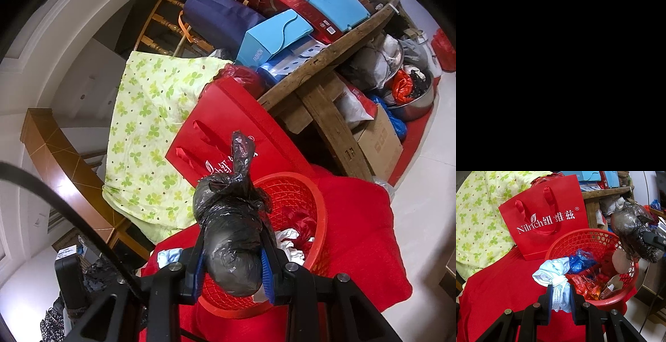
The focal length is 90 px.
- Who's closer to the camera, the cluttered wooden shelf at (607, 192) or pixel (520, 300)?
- Pixel (520, 300)
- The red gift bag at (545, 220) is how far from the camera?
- About 0.345 m
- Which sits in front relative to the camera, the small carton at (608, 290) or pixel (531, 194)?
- The small carton at (608, 290)
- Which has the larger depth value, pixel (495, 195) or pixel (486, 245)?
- Pixel (486, 245)
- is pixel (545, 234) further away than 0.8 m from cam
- Nope
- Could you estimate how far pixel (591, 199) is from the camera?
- About 0.487 m
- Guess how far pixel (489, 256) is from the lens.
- About 0.721 m
